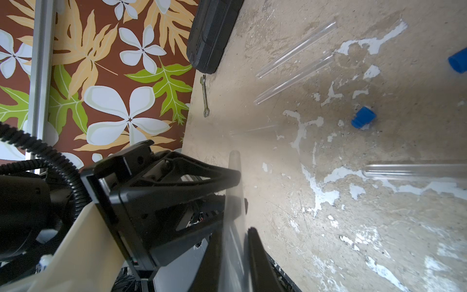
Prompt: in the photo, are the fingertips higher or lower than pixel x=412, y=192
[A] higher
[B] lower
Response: [B]

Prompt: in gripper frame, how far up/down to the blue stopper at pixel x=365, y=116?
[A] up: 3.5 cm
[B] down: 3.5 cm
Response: [A]

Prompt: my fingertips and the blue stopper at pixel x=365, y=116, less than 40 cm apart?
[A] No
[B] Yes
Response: [B]

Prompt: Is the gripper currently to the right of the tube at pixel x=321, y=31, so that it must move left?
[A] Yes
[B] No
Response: [B]

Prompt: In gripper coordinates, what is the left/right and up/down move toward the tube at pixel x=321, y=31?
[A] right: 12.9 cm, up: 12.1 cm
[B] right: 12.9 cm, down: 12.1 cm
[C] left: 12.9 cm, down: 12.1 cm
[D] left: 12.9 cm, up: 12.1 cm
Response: [A]

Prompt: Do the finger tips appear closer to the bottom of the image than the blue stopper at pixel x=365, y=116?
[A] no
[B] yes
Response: [B]

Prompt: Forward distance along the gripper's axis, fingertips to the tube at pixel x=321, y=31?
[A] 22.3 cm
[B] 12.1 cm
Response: [A]

